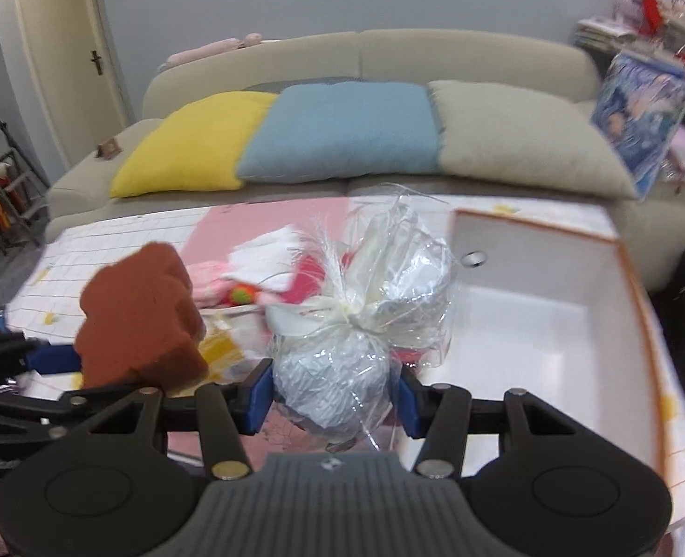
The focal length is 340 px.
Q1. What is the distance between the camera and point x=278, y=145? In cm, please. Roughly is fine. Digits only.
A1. 66

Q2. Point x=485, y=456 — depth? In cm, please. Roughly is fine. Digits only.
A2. 27

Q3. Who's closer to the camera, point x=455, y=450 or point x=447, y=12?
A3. point x=455, y=450

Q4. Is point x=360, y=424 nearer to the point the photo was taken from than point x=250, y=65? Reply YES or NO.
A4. YES

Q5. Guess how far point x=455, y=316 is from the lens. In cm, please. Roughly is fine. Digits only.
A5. 40

